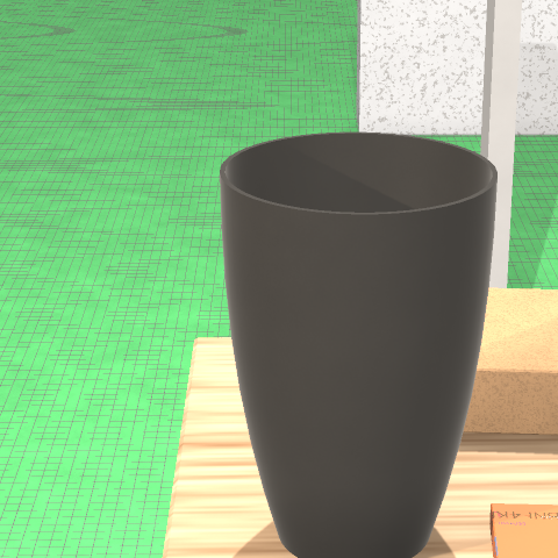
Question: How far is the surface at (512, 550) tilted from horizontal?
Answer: approximately 0 deg

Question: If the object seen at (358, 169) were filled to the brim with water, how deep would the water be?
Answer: approximately 5 in

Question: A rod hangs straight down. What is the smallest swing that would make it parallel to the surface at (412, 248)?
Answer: approximately 1 deg

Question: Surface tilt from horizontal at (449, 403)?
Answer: approximately 83 deg

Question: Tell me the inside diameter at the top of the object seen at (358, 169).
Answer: approximately 4 in

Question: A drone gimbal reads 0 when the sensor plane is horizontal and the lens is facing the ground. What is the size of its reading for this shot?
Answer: approximately 69 deg

